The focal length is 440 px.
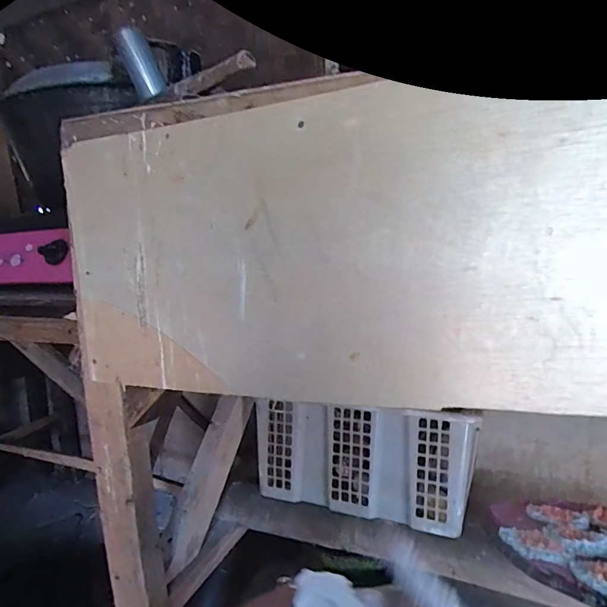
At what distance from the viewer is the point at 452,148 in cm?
33.1

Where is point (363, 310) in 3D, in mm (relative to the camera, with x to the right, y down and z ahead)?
(50, 6, 372)

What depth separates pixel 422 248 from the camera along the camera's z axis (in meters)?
0.348

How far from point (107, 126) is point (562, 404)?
1.632 feet

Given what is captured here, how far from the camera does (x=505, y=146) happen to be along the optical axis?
12.46 inches

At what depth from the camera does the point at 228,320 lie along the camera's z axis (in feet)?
1.397

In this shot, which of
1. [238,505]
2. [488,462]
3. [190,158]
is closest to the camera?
[190,158]

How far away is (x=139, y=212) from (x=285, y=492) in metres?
0.480

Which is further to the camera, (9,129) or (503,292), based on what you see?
(9,129)

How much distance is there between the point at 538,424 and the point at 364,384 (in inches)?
31.36

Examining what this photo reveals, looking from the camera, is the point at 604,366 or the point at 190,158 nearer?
the point at 604,366

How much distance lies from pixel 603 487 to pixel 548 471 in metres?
0.104

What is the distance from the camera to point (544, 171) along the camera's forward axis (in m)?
0.309

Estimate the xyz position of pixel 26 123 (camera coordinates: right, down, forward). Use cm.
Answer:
(-50.1, -32.6, 80.0)

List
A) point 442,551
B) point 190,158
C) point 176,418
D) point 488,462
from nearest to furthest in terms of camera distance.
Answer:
point 190,158
point 442,551
point 488,462
point 176,418

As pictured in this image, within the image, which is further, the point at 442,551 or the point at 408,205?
the point at 442,551

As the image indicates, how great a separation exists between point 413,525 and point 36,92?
2.856 ft

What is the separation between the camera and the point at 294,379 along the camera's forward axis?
39.7 centimetres

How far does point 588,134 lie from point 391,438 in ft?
1.491

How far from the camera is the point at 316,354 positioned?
0.391 m

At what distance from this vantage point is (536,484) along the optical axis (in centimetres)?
100.0

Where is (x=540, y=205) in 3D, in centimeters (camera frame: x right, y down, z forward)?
(16.8, -6.9, 31.3)

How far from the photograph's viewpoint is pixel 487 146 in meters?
0.321
